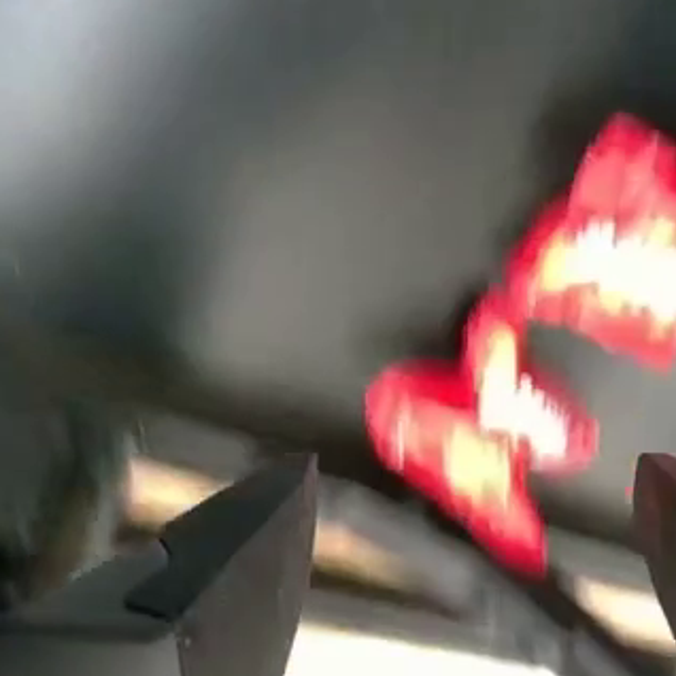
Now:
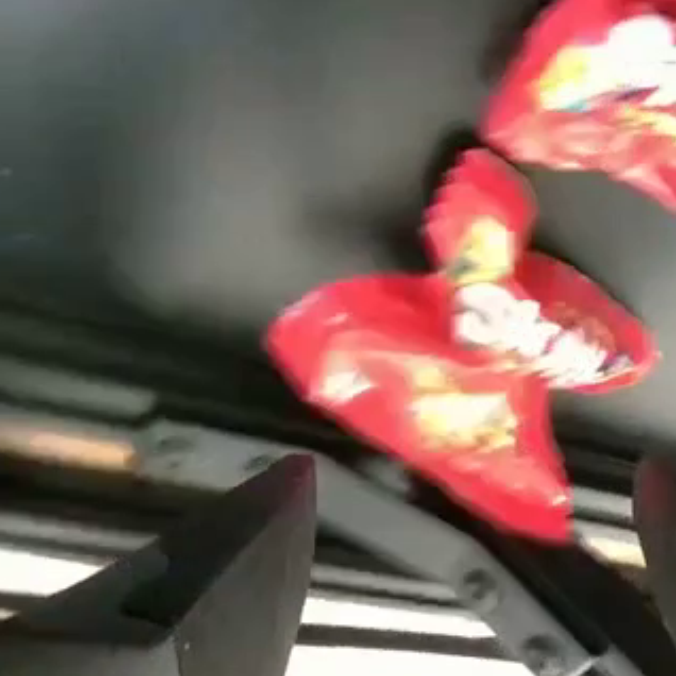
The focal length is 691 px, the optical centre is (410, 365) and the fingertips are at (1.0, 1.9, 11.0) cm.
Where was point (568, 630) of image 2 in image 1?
[547, 613]
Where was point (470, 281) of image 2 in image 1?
[490, 372]
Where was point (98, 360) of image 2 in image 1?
[239, 419]
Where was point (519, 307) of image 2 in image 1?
[518, 392]
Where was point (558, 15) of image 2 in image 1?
[550, 223]
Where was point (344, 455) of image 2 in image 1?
[395, 495]
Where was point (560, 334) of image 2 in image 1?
[544, 416]
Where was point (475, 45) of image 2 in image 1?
[494, 227]
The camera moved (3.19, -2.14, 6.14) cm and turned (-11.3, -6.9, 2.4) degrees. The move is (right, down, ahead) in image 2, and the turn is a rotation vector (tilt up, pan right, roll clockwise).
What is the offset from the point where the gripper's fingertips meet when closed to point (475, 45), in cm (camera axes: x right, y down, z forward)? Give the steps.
In image 1: (494, 227)
Lens distortion: small
Corrected for the turn = (494, 227) rotated by (11.3, 6.9, -2.4) degrees = (579, 67)
Disparity in x = 579 - 475 = 104 px
Pixels from centre = 579 - 410 = 169 px
Depth = (focal length * move right - pixels from centre * move ahead) / disparity = (691 * 3.19 - 169 * 6.14) / 104 = (2204.29 - 1037.66) / 104 = 1166.63 / 104 = 11.2 cm
Right of the camera = (x - centre x) * depth / focal length = (475 - 410) * 11.2 / 691 = 1.1 cm
Down from the camera = (y - centre y) * depth / focal length = (45 - 365) * 11.2 / 691 = -5.2 cm
Offset = (right, down, depth) - fingertips = (1.1, -5.2, 11.2) - (1.0, 1.9, 11.0) = (0.1, -7.1, 0.2) cm
If I closed now, would that point be between the fingertips? no
